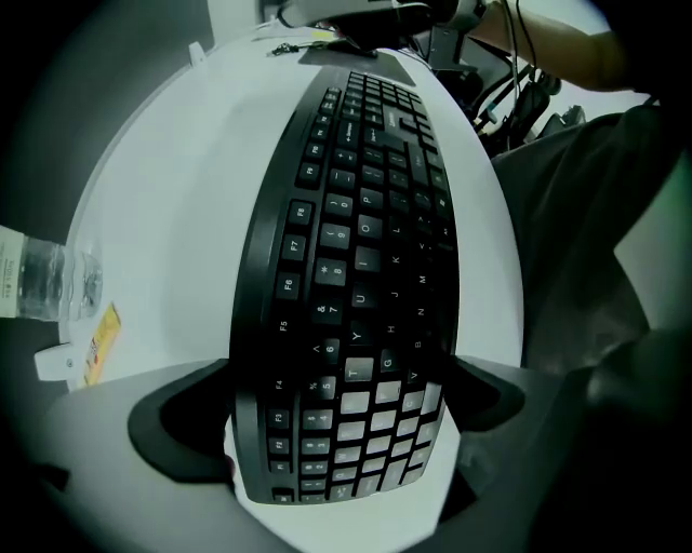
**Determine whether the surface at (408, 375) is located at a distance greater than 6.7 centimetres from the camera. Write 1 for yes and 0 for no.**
1

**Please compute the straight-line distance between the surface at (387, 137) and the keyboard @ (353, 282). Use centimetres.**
roughly 13.2 centimetres

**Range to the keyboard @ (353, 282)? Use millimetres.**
roughly 96 millimetres

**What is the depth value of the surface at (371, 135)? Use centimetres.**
roughly 11.3 centimetres

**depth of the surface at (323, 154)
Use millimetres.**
roughly 103 millimetres

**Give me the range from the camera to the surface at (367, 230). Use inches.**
roughly 4.0 inches

